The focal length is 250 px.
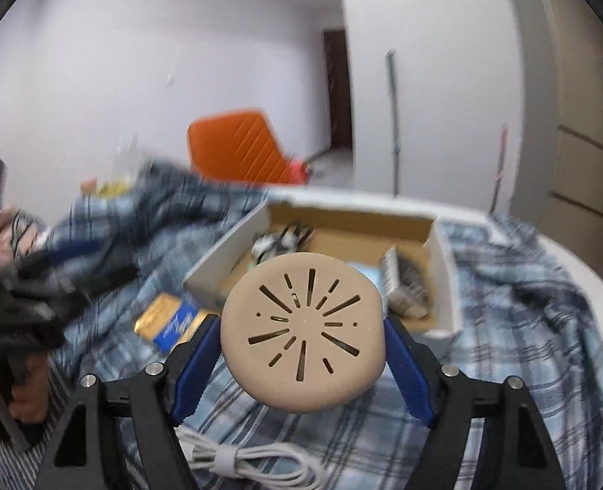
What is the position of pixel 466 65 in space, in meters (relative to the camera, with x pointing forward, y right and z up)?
(0.799, 0.810, 0.894)

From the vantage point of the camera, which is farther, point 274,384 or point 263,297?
point 263,297

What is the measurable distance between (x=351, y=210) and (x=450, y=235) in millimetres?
156

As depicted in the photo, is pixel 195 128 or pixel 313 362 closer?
pixel 313 362

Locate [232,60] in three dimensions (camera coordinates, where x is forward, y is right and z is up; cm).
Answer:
(183.8, -63.5, 173.7)

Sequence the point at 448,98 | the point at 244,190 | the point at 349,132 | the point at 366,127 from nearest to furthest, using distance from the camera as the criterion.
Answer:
1. the point at 244,190
2. the point at 448,98
3. the point at 366,127
4. the point at 349,132

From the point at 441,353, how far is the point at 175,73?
7.001 feet

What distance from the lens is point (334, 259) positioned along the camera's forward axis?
13.1 centimetres

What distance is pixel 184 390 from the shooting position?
67 mm

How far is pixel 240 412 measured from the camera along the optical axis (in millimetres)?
151

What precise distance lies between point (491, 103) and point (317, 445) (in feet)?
4.732

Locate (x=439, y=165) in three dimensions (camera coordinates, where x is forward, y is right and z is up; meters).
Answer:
(1.159, 0.734, 0.431)

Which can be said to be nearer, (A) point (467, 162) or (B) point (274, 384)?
(B) point (274, 384)

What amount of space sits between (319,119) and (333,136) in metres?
0.497

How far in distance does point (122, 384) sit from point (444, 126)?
4.669 feet

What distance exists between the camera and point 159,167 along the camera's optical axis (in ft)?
1.109

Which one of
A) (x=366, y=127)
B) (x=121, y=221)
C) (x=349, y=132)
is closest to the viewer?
(x=121, y=221)

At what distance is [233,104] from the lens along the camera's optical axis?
6.660 feet

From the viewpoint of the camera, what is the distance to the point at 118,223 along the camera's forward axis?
0.279 meters

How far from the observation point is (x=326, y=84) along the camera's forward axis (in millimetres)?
3523

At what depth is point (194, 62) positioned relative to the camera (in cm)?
150.6

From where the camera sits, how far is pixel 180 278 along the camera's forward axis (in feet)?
0.927

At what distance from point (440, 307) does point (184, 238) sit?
33.1 centimetres
